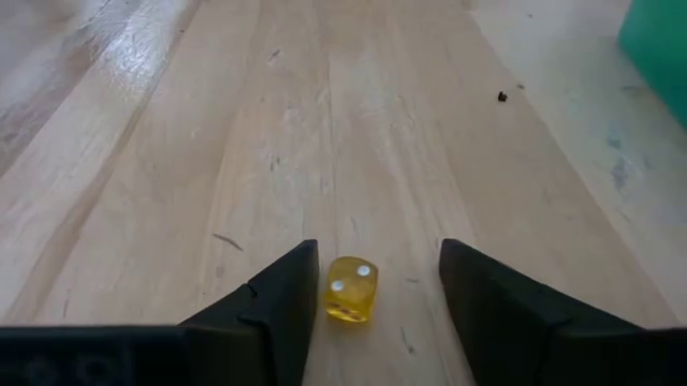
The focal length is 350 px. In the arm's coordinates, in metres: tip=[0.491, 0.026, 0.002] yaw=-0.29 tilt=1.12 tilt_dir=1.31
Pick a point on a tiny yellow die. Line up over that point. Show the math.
Tiny yellow die: at (351, 279)
Going straight down, the gripper lands at: (378, 259)
Error right in the image ≈ -0.009 m
Error up in the image ≈ -0.012 m
Image right, in the arm's axes = (cos(yaw), sin(yaw)) = (cos(-0.29), sin(-0.29)) = (0.958, -0.286)
Image up, in the arm's axes = (-sin(yaw), cos(yaw)) = (0.286, 0.958)
Move = error right · image right + error up · image up = -0.009 · (0.958, -0.286) + (-0.012) · (0.286, 0.958) = (-0.012, -0.009) m
Target = tip + move = (0.491, 0.026) + (-0.012, -0.009) = (0.479, 0.017) m
Distance to move = √((-0.012)² + (-0.009)²) = 0.015 m
Lined up to begin with (within 0.02 m)? 0.015 < 0.02, so yes
